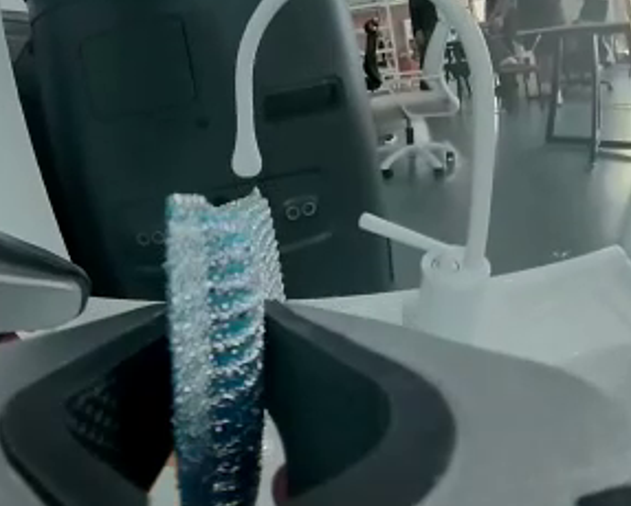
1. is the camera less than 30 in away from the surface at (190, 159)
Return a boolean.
True
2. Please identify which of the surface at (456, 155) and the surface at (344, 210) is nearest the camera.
The surface at (344, 210)
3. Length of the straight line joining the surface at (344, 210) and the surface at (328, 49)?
Approximately 9.8 in
